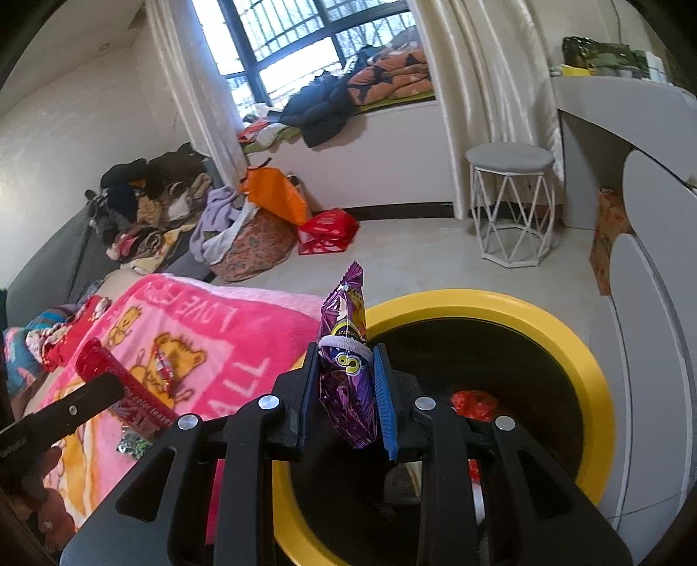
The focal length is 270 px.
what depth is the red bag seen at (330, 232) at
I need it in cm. 147.2 cm
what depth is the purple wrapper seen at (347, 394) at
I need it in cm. 10.6 cm
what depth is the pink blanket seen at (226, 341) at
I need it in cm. 33.4 cm
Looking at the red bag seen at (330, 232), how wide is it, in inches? 14.0 in
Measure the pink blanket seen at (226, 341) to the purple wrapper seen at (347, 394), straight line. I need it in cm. 28.3 cm
